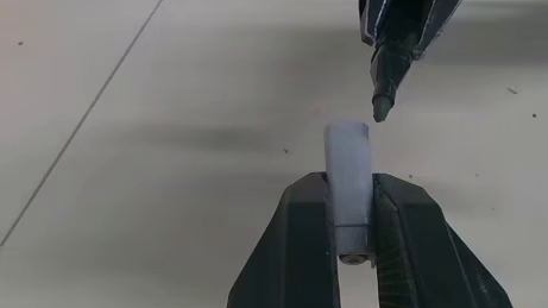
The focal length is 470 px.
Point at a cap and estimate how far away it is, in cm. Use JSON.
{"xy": [348, 187], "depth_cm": 9.3}
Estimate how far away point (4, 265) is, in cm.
17.8
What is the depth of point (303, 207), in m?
0.08
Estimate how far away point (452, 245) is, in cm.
7.1
